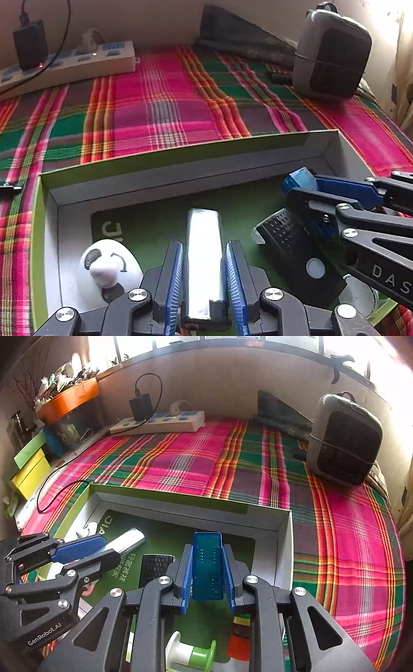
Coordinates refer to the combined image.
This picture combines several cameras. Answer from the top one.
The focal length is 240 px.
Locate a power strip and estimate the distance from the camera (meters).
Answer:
[58, 70], 0.263 meters

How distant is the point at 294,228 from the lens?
0.137 metres

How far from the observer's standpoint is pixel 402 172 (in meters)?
0.133

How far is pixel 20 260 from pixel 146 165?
0.112m

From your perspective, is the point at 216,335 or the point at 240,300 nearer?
the point at 240,300

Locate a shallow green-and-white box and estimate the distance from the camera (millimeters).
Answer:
(188, 154), 161 millimeters

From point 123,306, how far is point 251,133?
0.206 m

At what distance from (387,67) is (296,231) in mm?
694

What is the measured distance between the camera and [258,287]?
7.9 cm

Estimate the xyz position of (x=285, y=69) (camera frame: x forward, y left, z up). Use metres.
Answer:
(0.387, -0.139, 0.177)

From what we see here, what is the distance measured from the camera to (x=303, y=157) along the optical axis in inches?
8.11

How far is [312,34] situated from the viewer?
0.257 metres

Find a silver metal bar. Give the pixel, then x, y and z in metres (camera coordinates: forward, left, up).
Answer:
[203,256], at (0.111, 0.001, -0.043)

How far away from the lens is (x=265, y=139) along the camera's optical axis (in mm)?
176

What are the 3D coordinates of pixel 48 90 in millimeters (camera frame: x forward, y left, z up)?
(267, 214, 110)

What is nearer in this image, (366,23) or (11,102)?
(11,102)

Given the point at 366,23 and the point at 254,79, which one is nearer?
the point at 254,79

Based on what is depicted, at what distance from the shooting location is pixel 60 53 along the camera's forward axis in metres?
0.290

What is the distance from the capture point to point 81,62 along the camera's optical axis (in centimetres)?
27.4

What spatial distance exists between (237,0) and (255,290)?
45.0cm
